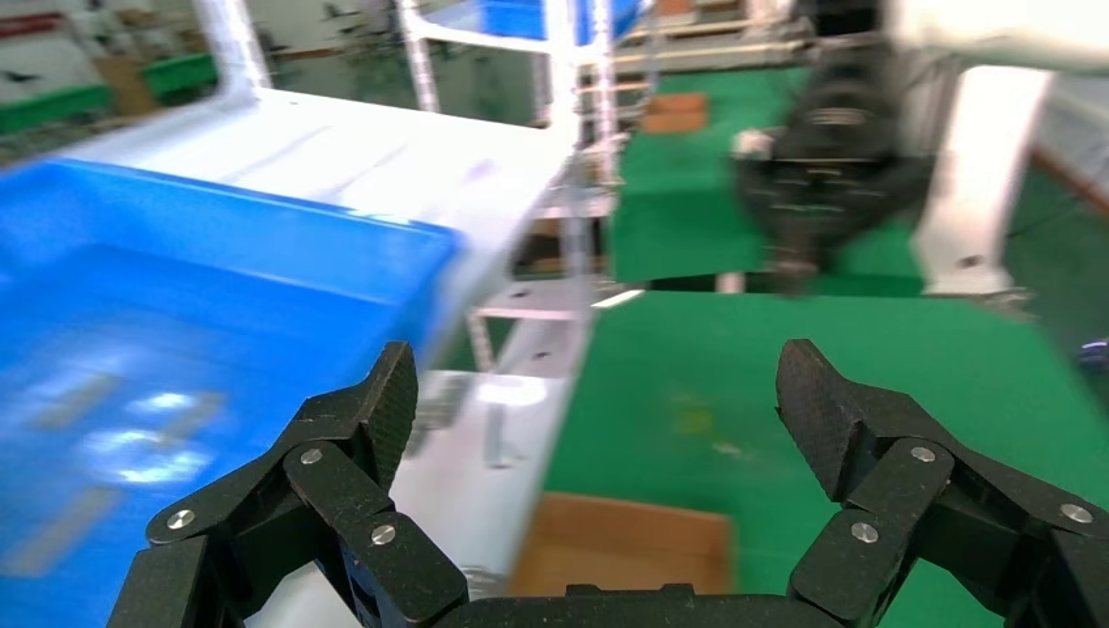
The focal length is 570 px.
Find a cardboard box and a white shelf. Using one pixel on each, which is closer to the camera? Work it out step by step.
Cardboard box: at (629, 543), depth ≈ 53.8 cm
White shelf: at (340, 144), depth ≈ 63.9 cm
Depths: 53.8 < 63.9
Closer to the camera: cardboard box
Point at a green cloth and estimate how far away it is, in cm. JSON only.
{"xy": [706, 380], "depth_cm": 70.3}
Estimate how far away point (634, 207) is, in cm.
134.3
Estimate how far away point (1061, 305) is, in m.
2.07
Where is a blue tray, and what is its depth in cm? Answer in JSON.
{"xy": [262, 261], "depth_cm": 45.7}
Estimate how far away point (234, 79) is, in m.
0.75
